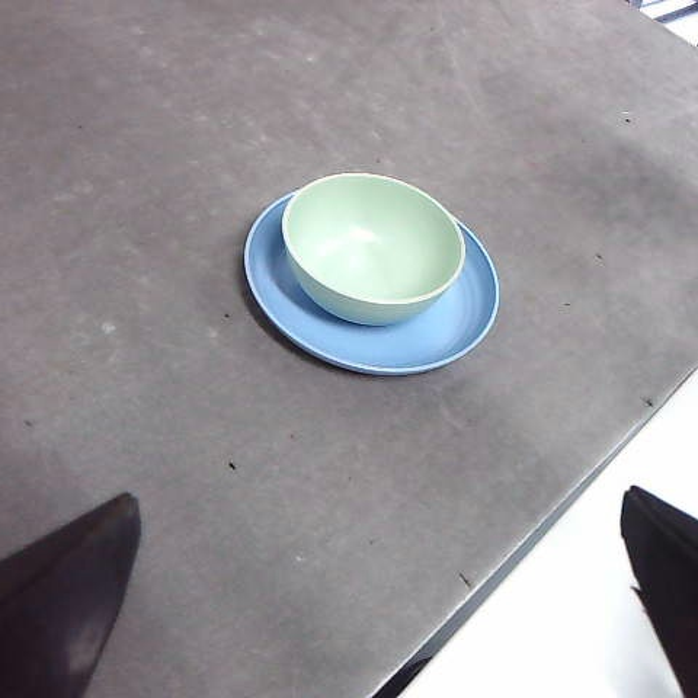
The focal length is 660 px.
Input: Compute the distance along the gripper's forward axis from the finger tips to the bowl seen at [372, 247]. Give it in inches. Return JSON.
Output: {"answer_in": 17.4}
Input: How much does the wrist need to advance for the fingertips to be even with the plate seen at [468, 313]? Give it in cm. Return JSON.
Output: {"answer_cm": 38.8}
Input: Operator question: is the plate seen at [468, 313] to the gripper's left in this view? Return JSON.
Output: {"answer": false}
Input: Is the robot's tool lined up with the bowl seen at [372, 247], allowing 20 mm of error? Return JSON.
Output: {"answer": false}
